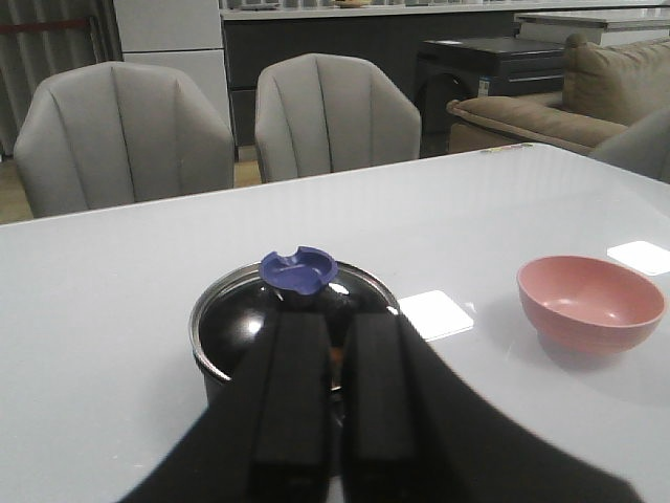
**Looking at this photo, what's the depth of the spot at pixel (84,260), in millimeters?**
704 millimeters

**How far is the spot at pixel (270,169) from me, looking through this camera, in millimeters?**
1319 millimeters

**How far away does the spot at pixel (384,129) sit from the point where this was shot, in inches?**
57 inches

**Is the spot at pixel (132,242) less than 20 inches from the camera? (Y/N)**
N

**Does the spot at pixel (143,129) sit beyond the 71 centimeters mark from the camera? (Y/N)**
Y

